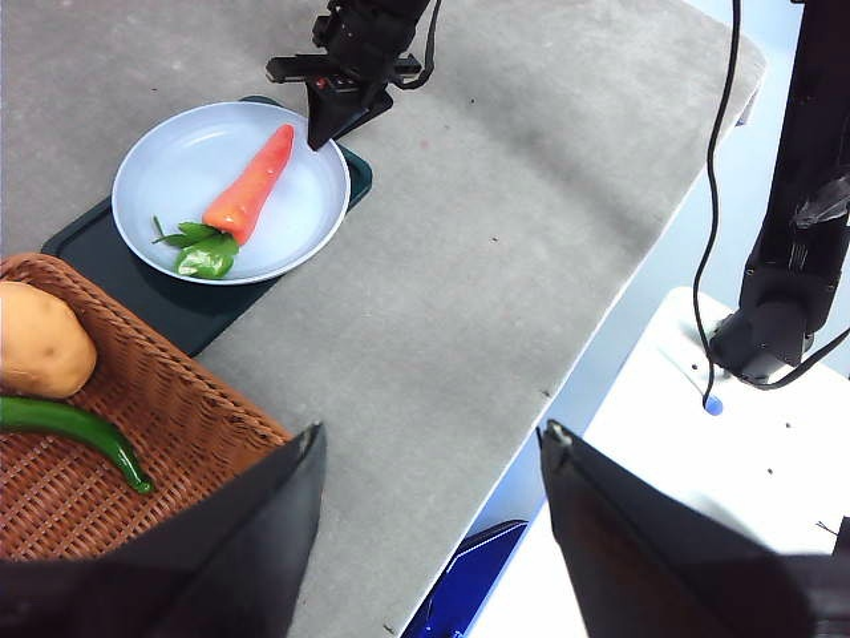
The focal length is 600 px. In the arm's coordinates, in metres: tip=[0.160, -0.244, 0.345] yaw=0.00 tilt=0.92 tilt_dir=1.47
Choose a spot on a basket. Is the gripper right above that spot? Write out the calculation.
Basket: at (174, 400)
Spot straight below the gripper: (373, 613)
Error right in the picture ≈ -0.147 m
Error up in the picture ≈ 0.129 m
Picture right, in the arm's axes = (cos(yaw), sin(yaw)) = (cos(0.00), sin(0.00)) = (1.000, 0.000)
Picture up, in the arm's axes = (-sin(yaw), cos(yaw)) = (0.000, 1.000)
Move = error right × picture right + error up × picture up = -0.147 × (1.000, 0.000) + 0.129 × (0.000, 1.000) = (-0.147, 0.129) m
Goal = tip + move = (0.160, -0.244) + (-0.147, 0.129) = (0.013, -0.115) m
Length of the move = √((-0.147)² + 0.129²) = 0.196 m
Lined up (within 0.02 m)? 0.196 ≥ 0.02, so no
